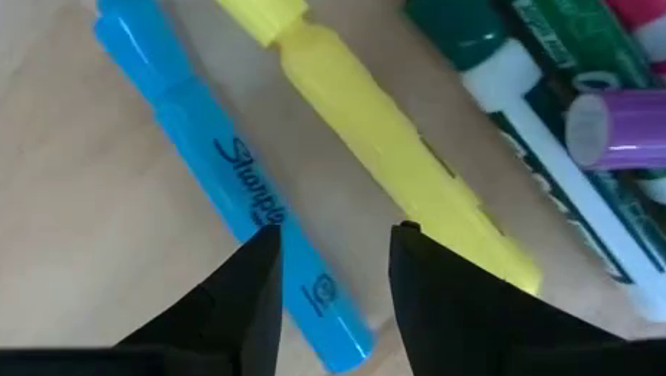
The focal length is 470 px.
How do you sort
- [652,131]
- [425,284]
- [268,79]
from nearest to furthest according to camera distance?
[425,284] → [652,131] → [268,79]

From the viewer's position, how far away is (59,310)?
148 mm

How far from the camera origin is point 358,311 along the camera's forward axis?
142 millimetres

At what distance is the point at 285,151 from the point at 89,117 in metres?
0.058

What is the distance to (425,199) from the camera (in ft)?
0.413

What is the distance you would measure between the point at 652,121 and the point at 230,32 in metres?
0.105

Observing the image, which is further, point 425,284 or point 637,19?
point 637,19

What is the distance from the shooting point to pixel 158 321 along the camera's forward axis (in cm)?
6.3

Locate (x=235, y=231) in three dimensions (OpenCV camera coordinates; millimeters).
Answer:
(-27, 12, 127)

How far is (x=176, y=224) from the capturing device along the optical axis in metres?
0.142

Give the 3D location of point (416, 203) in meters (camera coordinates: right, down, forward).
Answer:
(0.022, 0.004, 0.127)

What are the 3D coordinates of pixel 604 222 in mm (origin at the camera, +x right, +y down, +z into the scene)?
(72, 9, 131)

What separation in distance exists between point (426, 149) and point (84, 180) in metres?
0.101

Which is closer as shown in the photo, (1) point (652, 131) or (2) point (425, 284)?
(2) point (425, 284)

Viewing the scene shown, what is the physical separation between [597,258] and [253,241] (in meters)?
0.115

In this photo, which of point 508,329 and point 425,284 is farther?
point 425,284

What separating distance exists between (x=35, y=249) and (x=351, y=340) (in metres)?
0.102

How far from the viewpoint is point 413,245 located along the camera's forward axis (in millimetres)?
98

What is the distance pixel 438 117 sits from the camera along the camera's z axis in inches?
5.44

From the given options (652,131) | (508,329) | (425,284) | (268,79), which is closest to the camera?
(508,329)

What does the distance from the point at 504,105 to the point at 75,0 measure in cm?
11.9

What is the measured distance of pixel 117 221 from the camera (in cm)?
14.1

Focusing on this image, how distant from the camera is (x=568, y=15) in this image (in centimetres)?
11.5
